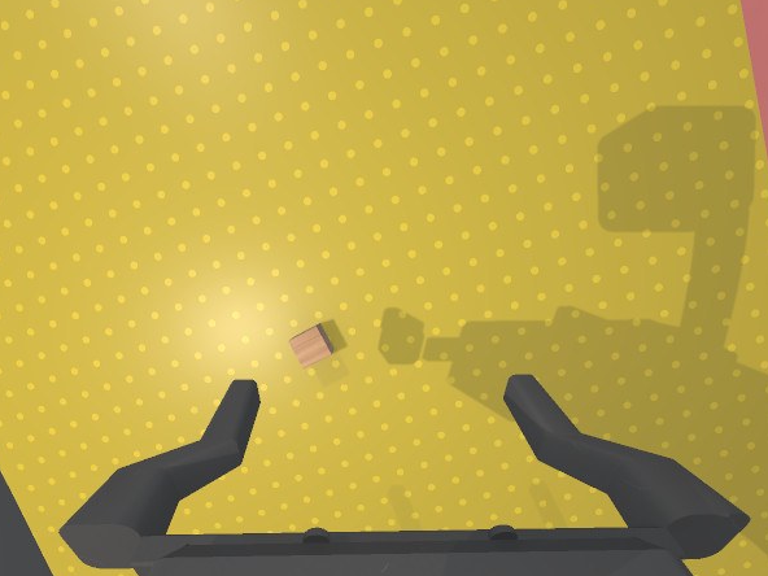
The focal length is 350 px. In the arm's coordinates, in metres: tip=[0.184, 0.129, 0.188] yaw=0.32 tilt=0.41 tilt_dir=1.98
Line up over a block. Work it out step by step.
Block: pixel (312, 345)
Where the gripper would land: (373, 339)
Offset right in the picture ≈ -0.037 m
Offset up in the picture ≈ 0.001 m
Picture right, in the arm's axes = (cos(yaw), sin(yaw)) = (cos(0.32), sin(0.32)) = (0.949, 0.315)
Picture up, in the arm's axes = (-sin(yaw), cos(yaw)) = (-0.315, 0.949)
Move = offset right × picture right + offset up × picture up = -0.037 × (0.949, 0.315) + 0.001 × (-0.315, 0.949) = (-0.035, -0.011) m
New position = tip + move = (0.184, 0.129) + (-0.035, -0.011) = (0.149, 0.118) m
Length of the move = √((-0.035)² + (-0.011)²) = 0.037 m
Lined up before the move (within 0.02 m)? 0.037 ≥ 0.02, so no
